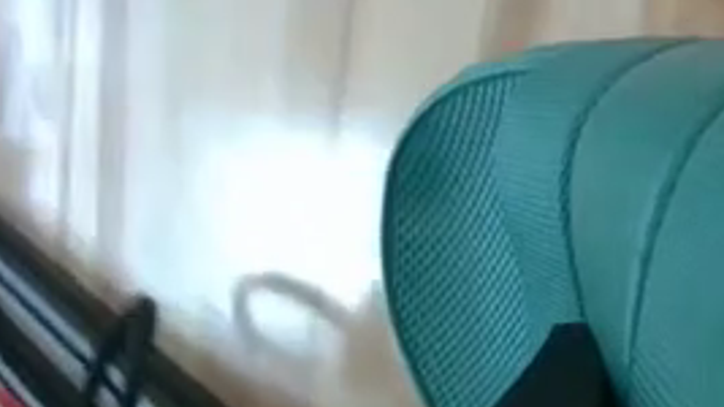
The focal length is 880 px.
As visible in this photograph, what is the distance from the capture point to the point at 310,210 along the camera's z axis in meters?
0.29

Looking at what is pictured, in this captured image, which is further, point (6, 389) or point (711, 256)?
point (6, 389)

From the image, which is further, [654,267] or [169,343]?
[169,343]

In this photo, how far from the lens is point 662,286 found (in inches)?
3.17

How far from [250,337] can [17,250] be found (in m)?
0.21

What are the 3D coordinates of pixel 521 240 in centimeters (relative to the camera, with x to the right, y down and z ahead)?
(2.5, 0.6, 13.2)

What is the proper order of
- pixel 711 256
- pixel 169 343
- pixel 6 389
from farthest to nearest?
pixel 6 389 > pixel 169 343 > pixel 711 256

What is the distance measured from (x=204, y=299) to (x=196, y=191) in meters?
0.04

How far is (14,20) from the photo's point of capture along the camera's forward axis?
47.1 centimetres

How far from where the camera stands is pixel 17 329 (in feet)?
1.53

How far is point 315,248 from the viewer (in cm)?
28.7

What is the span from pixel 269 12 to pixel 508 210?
6.91 inches

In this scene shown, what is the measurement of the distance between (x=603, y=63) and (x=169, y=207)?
263 mm

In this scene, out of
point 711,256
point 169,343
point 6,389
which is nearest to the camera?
point 711,256

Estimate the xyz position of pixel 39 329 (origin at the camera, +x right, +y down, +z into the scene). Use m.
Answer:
(-0.146, 0.059, 0.440)

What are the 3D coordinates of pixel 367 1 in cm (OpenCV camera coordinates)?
(0.3, -5.8, 25.5)

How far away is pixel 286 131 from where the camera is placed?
0.961 feet

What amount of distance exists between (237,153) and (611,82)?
0.22 metres

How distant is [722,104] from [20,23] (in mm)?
434

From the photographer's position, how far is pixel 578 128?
0.375 feet

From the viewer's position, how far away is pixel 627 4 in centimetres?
18.5

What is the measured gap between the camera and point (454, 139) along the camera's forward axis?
0.15m
